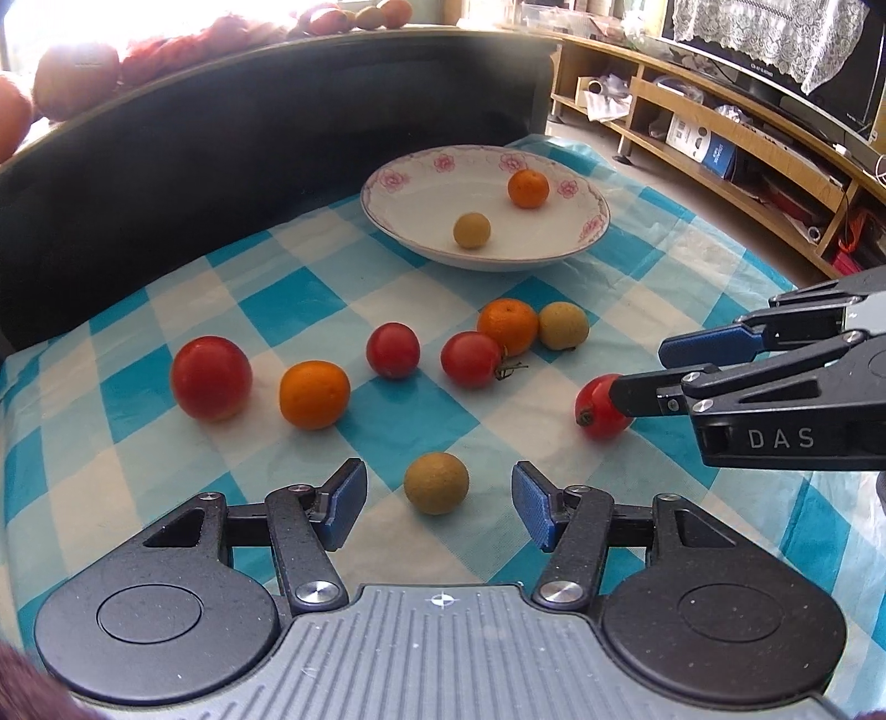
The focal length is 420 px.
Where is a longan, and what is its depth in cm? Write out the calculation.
Location: (436, 483)
Edges: (403, 484), (469, 484)
Span in the image = 469 - 403 = 66 px
Real span ~ 2.7 cm
Distance from the camera = focal length * real span / span in the image = 420 * 2.7 / 66 = 17.2 cm
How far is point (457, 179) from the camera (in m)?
0.335
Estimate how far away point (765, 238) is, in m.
0.917
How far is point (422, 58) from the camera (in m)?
0.282
